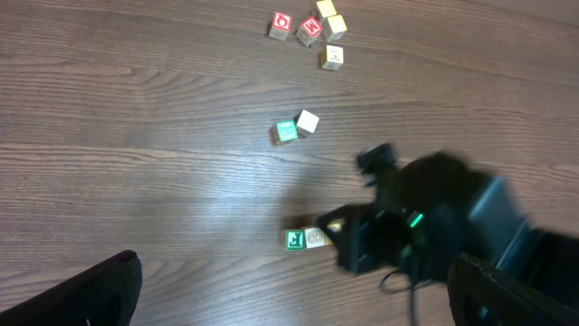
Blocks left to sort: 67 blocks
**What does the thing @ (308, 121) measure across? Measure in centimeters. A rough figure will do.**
4 cm

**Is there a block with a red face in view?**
Yes

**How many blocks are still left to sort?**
67 blocks

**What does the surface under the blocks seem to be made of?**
Wood, or a wood-look material

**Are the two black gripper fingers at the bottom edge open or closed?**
Open

